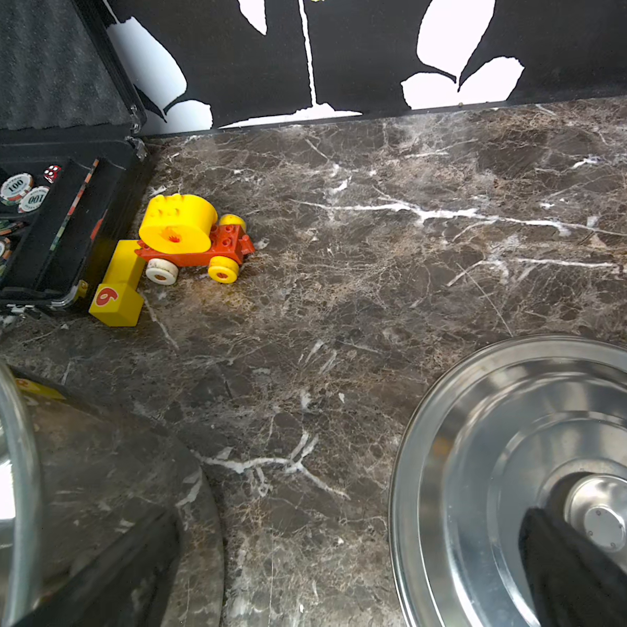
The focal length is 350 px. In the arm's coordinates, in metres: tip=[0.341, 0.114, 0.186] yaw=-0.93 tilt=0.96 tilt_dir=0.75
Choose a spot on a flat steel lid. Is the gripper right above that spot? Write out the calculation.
Flat steel lid: pixel (473, 460)
Where the gripper would land: (383, 523)
Offset right in the image ≈ 0.066 m
Offset up in the image ≈ 0.038 m
Image right, in the arm's axes = (cos(yaw), sin(yaw)) = (cos(-0.93), sin(-0.93)) = (0.598, -0.802)
Image up, in the arm's axes = (-sin(yaw), cos(yaw)) = (0.802, 0.598)
Move = offset right × image right + offset up × image up = 0.066 × (0.598, -0.802) + 0.038 × (0.802, 0.598) = (0.070, -0.030) m
Goal = tip + move = (0.341, 0.114) + (0.070, -0.030) = (0.411, 0.084) m
Distance to move = √(0.070² + (-0.030)²) = 0.076 m
Lined up (within 0.02 m)? 0.076 ≥ 0.02, so no
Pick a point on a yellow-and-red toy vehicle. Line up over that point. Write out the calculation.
Yellow-and-red toy vehicle: pixel (181, 239)
Where the gripper would land: (383, 523)
Offset right in the image ≈ -0.170 m
Offset up in the image ≈ 0.208 m
Image right, in the arm's axes = (cos(yaw), sin(yaw)) = (cos(-0.93), sin(-0.93)) = (0.598, -0.802)
Image up, in the arm's axes = (-sin(yaw), cos(yaw)) = (0.802, 0.598)
Move = offset right × image right + offset up × image up = -0.170 × (0.598, -0.802) + 0.208 × (0.802, 0.598) = (0.065, 0.261) m
Goal = tip + move = (0.341, 0.114) + (0.065, 0.261) = (0.406, 0.375) m
Distance to move = √(0.065² + 0.261²) = 0.269 m
Already lined up (within 0.02 m)? 0.269 ≥ 0.02, so no
